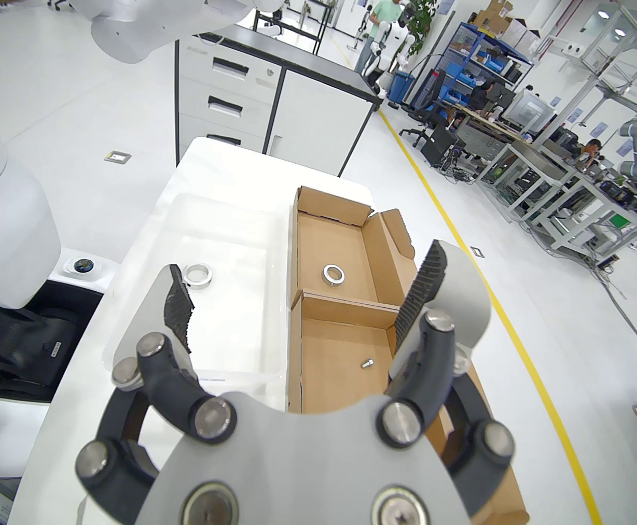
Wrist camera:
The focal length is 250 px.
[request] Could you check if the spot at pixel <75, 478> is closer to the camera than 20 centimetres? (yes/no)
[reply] no
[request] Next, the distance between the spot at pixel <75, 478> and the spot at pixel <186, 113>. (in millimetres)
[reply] 1100
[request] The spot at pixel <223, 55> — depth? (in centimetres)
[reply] 79.1
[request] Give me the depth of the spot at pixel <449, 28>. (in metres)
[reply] 3.940
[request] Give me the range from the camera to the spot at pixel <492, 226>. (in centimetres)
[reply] 294.1
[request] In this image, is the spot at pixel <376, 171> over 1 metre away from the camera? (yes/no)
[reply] yes
